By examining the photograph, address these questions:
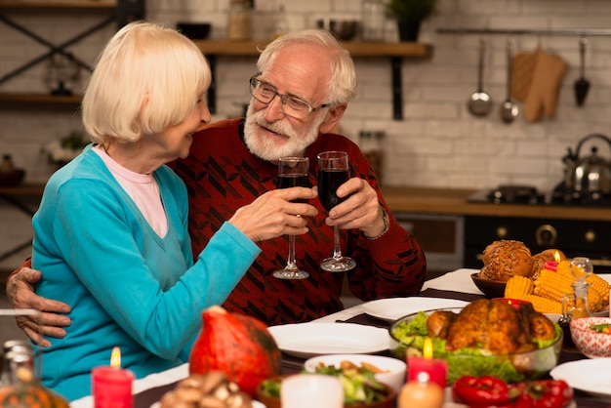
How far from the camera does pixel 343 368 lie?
139 cm

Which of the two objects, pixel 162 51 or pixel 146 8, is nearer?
pixel 162 51

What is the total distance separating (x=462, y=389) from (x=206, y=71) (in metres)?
0.91

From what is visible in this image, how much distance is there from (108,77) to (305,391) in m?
0.95

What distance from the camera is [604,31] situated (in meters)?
4.52

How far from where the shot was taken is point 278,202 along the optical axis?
1969 millimetres

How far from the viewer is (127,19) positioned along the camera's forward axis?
489cm

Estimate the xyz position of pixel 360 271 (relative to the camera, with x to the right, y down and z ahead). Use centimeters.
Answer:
(15, 19, 263)

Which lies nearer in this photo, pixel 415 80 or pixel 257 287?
pixel 257 287

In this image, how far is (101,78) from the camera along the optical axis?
1902 mm

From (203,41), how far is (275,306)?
102 inches

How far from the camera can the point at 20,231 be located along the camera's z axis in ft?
17.2

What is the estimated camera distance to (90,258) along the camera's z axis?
1.81 m

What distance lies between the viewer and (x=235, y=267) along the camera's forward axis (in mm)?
1802

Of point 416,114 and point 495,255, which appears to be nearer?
point 495,255

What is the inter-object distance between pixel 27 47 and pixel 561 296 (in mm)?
3890

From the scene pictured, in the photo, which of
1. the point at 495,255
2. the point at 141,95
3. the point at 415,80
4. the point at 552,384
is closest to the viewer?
the point at 552,384

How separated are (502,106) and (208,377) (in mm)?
3725

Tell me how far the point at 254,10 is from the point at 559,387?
3846 millimetres

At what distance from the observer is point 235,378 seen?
1.36m

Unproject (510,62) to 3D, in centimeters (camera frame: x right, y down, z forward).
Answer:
(100, -69, 466)

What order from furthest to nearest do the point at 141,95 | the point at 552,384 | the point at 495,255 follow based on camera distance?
the point at 495,255
the point at 141,95
the point at 552,384

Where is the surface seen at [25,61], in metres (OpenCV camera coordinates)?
(-1.51, -0.77, 5.16)
